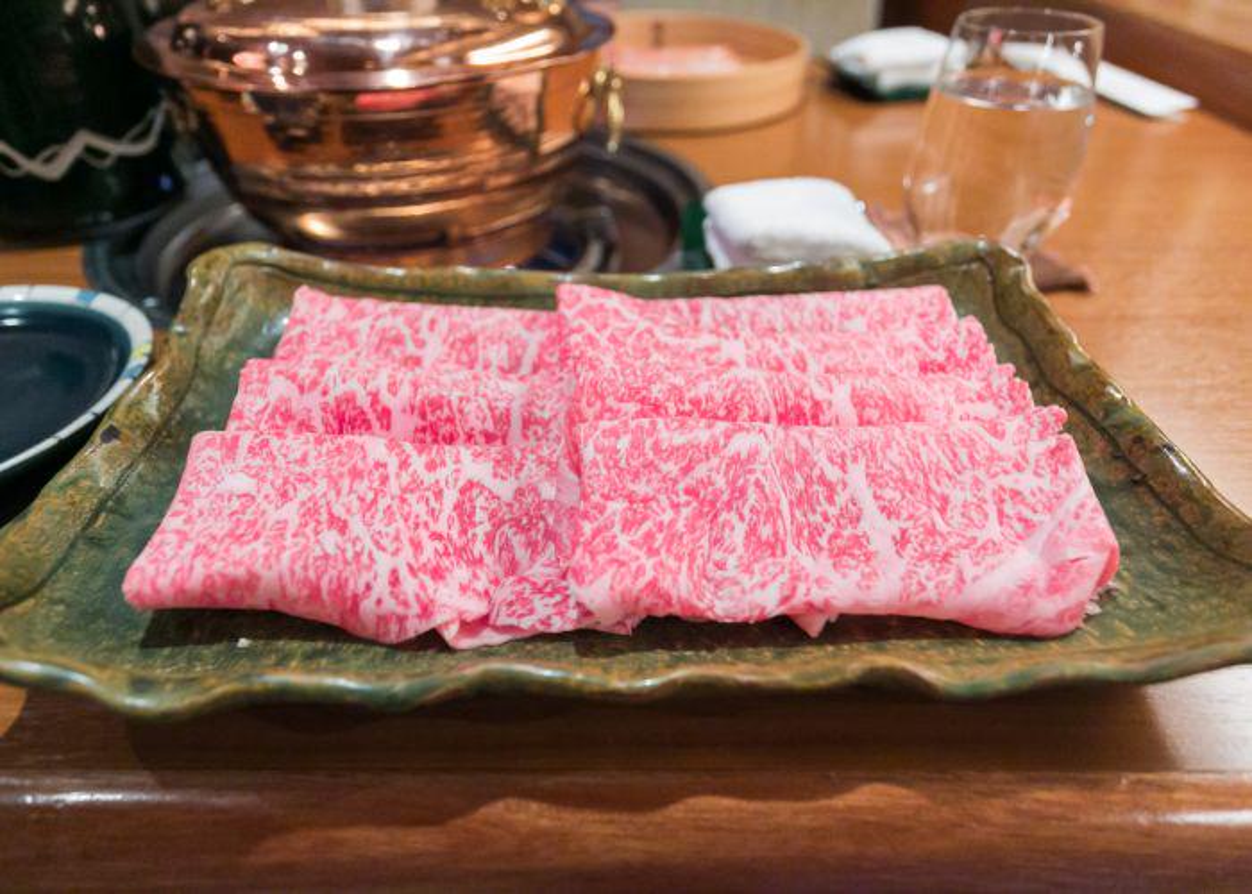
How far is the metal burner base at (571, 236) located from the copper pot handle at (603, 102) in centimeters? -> Straight line: 7.7 centimeters.
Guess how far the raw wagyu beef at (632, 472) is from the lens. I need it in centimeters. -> Looks like 31.9 centimeters.
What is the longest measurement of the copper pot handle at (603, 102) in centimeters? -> 3.8 centimeters or so.
